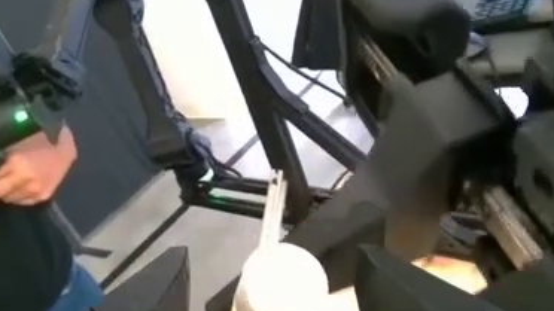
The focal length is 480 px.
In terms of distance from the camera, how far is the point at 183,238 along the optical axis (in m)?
2.30

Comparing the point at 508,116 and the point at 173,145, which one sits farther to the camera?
the point at 173,145

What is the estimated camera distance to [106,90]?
258.8cm

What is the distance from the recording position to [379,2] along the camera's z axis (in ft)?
0.48

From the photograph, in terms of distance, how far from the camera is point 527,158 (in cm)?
11.1

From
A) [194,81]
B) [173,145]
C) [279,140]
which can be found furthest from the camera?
[194,81]

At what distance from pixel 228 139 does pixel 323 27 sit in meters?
0.98

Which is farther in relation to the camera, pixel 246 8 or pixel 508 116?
pixel 246 8

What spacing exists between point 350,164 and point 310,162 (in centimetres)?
14.1

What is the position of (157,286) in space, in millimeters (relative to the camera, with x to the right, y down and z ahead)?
(-21, 22, 80)

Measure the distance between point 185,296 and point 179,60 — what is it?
3.17 meters

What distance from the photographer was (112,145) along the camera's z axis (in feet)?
8.69

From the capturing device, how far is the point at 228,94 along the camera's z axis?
3.15 m

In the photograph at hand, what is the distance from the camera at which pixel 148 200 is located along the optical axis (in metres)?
2.73

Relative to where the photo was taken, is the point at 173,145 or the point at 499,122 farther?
the point at 173,145

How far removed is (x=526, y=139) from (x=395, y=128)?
0.107 ft

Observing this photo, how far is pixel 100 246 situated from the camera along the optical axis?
248.9 cm

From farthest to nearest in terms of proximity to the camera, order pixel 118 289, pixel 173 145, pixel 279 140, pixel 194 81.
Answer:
pixel 194 81, pixel 173 145, pixel 279 140, pixel 118 289

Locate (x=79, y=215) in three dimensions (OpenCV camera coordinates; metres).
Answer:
(-1.070, 0.321, 2.516)

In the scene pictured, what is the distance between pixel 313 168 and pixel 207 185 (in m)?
0.22

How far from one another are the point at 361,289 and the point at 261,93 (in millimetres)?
511

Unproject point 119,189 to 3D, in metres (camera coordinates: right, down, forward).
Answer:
(-0.910, 0.197, 2.714)

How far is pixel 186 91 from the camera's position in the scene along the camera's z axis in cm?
326.8
